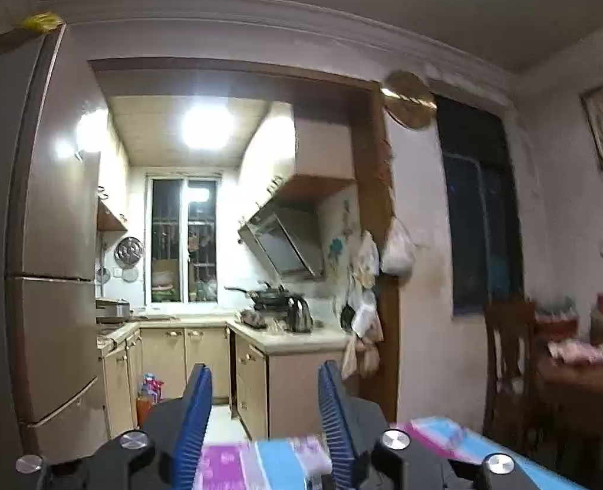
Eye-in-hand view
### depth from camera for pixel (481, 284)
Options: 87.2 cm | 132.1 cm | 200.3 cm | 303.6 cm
200.3 cm

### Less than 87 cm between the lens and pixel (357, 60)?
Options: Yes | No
No

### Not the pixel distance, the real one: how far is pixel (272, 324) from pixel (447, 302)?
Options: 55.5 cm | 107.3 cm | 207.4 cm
107.3 cm

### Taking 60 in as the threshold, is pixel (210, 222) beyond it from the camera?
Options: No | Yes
Yes

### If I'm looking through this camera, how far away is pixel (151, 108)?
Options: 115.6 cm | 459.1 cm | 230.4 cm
230.4 cm

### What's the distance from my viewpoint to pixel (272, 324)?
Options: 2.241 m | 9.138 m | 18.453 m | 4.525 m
2.241 m

